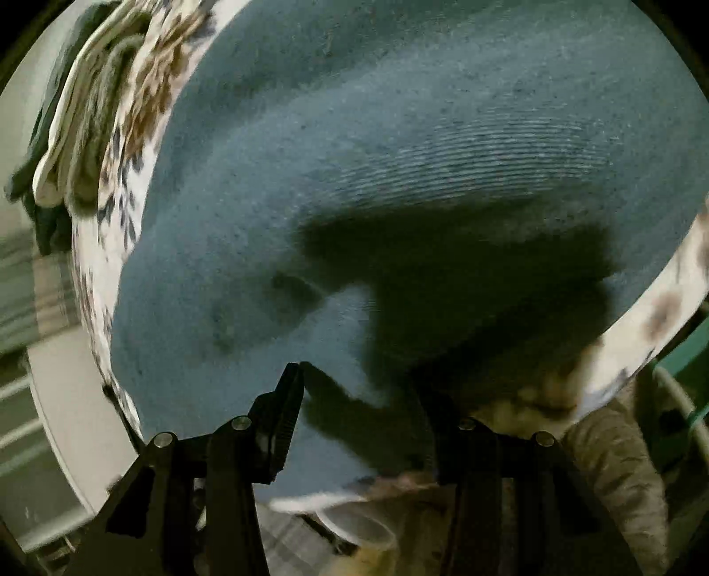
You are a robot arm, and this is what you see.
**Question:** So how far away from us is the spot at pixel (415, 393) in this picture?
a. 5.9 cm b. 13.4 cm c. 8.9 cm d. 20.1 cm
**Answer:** c.

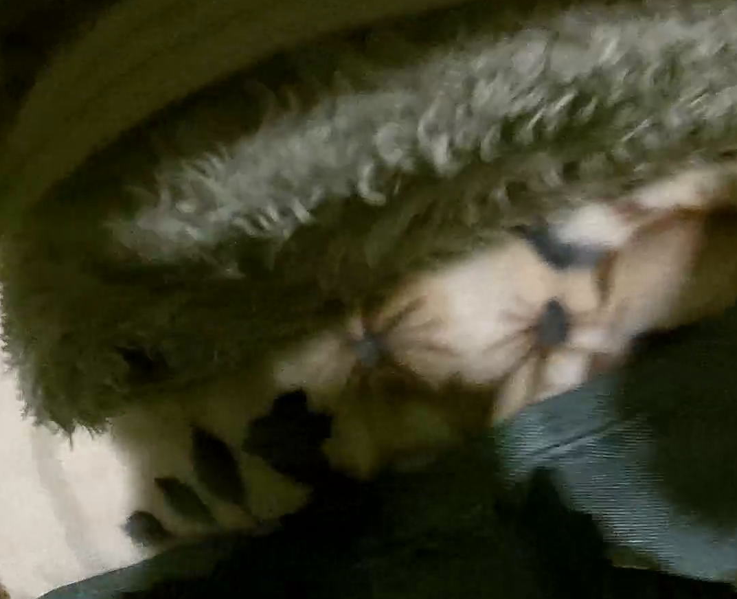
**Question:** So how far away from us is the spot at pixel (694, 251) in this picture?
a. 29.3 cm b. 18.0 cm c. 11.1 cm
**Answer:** c.

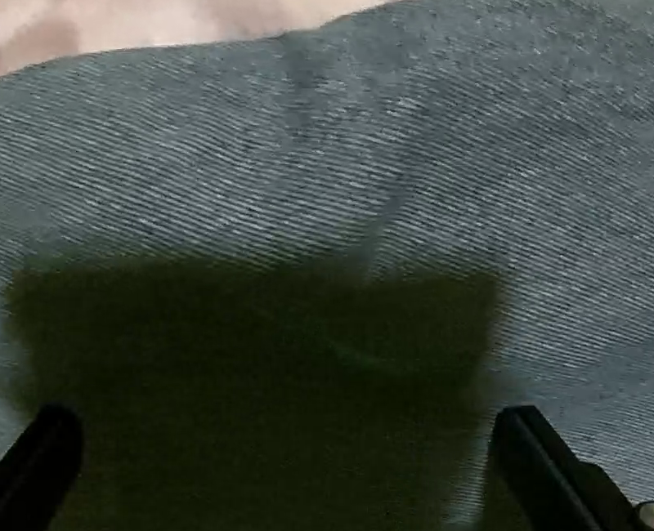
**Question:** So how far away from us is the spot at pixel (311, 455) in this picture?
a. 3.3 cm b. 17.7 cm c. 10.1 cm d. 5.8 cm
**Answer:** c.

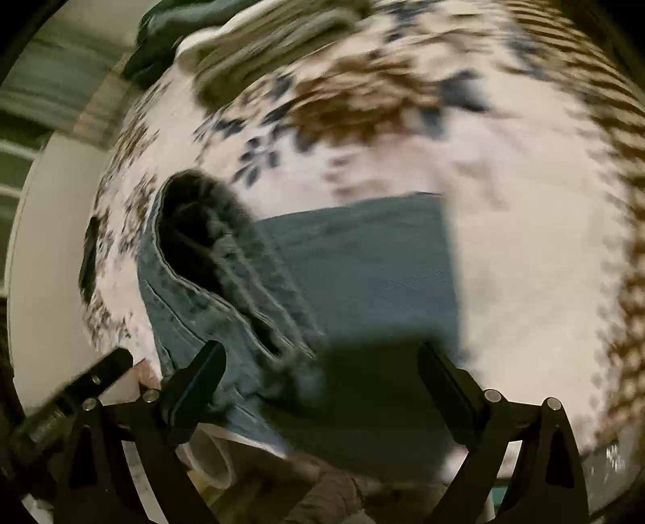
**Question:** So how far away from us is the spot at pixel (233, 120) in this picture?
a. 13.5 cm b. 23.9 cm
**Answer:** b.

